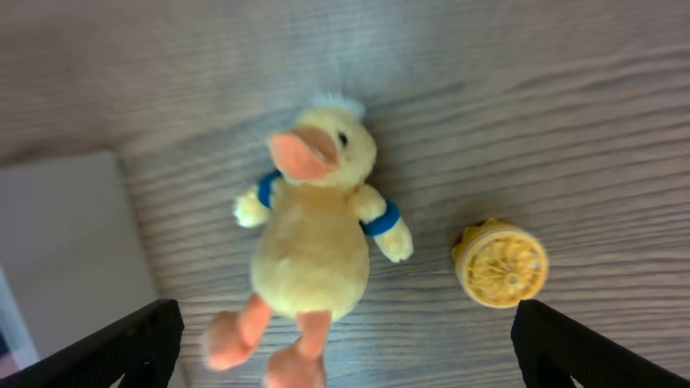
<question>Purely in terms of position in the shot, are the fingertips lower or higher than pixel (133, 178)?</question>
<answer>Lower</answer>
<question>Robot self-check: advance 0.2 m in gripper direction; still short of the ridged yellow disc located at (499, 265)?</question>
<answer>No</answer>
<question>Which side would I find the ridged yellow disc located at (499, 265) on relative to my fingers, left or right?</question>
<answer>Right</answer>
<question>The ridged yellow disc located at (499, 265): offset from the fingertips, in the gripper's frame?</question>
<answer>Right 0.092 m / down 0.053 m / forward 0.097 m</answer>
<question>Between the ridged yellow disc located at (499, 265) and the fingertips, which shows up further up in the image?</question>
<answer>The ridged yellow disc located at (499, 265)</answer>
